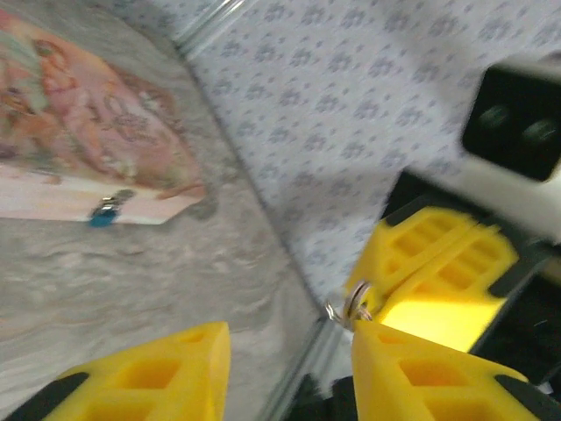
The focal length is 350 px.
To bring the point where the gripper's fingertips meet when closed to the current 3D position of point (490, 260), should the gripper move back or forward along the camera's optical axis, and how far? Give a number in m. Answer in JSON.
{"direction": "forward", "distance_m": 0.029}

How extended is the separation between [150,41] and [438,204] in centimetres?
73.2

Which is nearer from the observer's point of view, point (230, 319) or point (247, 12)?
point (230, 319)

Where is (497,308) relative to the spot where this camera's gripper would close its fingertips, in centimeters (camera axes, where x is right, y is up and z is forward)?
(6.5, 0.5, 1.4)

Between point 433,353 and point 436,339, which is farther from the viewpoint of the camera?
point 436,339

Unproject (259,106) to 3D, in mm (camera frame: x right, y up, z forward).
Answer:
(-60, 244, 804)

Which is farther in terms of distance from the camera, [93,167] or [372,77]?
[372,77]

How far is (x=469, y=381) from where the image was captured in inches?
2.44

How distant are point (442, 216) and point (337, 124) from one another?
636 millimetres

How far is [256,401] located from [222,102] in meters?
0.649

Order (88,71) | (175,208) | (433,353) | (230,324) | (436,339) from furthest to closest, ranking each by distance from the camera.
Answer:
(230,324)
(175,208)
(88,71)
(436,339)
(433,353)

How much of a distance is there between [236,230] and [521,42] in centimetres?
61.5

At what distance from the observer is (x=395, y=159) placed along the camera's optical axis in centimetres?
71.4

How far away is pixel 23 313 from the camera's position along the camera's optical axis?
0.971ft

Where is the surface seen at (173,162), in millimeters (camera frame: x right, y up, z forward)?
(-140, 61, 431)

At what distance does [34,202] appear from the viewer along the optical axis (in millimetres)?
310

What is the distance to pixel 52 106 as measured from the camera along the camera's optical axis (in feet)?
1.034

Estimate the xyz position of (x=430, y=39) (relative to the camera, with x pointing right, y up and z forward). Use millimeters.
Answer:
(281, 331, 656)

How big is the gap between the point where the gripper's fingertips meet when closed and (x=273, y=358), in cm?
50.7

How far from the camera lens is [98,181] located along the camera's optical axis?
32.1 cm

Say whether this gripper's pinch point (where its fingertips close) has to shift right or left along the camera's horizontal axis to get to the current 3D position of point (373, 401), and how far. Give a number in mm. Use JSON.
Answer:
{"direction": "right", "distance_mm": 17}

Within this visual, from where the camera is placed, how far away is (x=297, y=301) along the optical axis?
0.708 metres

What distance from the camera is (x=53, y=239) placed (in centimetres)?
34.8

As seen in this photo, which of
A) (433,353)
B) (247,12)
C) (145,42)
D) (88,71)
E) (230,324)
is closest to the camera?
(433,353)

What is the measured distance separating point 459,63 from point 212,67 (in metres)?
0.544

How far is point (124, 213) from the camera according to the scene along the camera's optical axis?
0.401m

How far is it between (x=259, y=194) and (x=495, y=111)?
28.05 inches
